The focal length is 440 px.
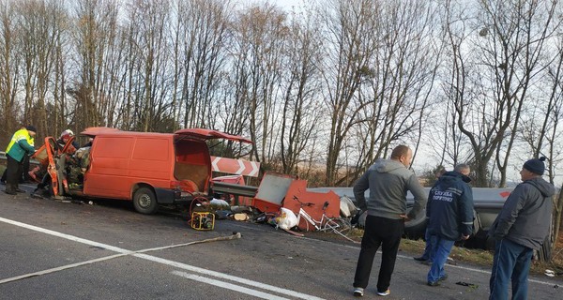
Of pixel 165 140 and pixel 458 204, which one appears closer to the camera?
pixel 458 204

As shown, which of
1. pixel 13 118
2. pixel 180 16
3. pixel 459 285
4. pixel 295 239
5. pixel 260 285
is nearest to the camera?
pixel 260 285

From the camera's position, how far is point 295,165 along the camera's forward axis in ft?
86.4

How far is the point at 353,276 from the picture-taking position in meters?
5.71

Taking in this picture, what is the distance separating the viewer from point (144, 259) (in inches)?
221

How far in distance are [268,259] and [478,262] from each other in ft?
13.0

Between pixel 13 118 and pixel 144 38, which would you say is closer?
pixel 144 38

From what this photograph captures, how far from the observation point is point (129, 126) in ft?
94.5

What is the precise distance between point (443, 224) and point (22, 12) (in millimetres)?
35872

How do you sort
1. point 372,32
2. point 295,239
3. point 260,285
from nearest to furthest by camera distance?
1. point 260,285
2. point 295,239
3. point 372,32

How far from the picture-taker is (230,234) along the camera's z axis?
26.8 feet

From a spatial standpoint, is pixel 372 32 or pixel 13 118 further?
pixel 13 118

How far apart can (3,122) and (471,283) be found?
3802 centimetres

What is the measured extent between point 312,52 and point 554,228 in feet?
47.8

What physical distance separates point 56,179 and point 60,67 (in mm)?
24945

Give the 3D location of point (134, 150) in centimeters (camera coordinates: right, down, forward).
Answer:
(-325, 1, 966)

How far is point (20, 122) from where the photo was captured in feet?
114

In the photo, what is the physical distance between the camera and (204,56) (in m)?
27.9

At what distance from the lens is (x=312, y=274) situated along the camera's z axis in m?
5.62

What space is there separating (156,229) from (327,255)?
320 centimetres

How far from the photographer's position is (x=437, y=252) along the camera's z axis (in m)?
5.58

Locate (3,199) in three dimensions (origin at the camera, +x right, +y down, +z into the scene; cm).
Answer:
(-611, 108, 960)

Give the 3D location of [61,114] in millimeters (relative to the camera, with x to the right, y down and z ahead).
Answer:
(-16116, -2577, 32000)
